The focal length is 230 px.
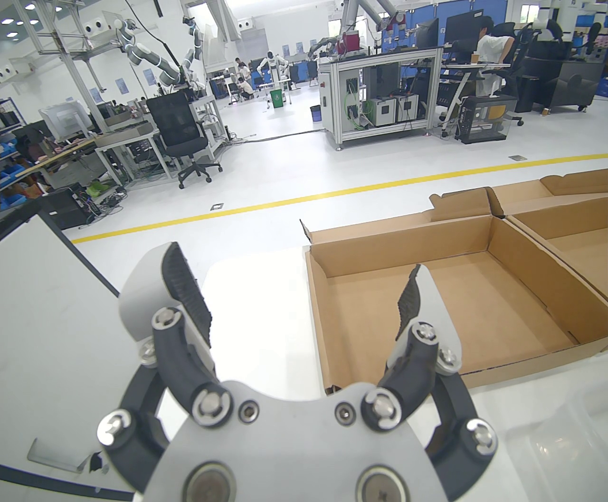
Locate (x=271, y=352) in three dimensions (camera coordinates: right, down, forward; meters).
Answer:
(-0.035, 0.143, 0.329)

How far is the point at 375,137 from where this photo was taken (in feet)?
9.812

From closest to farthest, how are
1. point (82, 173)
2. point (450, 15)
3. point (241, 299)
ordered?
point (241, 299) → point (450, 15) → point (82, 173)

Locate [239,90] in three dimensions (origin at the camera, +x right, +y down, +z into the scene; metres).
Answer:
(-1.462, -4.194, 5.663)

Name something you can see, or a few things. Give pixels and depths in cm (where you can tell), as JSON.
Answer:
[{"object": "aluminium-framed equipment rack", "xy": [375, 95], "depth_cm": 280.2}, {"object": "desk", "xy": [131, 142]}, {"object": "black office chair", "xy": [183, 128], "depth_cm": 267.7}]

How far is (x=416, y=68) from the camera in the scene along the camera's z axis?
9.475ft

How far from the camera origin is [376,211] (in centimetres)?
180.8

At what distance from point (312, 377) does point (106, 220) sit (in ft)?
10.729

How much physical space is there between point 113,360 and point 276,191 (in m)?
2.060

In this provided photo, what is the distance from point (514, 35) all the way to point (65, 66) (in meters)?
6.111

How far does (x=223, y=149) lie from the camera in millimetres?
3707

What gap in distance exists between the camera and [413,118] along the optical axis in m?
2.851

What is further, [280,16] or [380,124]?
[280,16]

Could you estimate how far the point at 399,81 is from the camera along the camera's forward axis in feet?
9.539

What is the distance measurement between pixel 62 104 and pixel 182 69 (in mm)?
1660

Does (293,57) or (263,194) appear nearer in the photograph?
(263,194)

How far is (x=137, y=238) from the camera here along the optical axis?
211.9 cm

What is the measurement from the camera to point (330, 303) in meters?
0.338
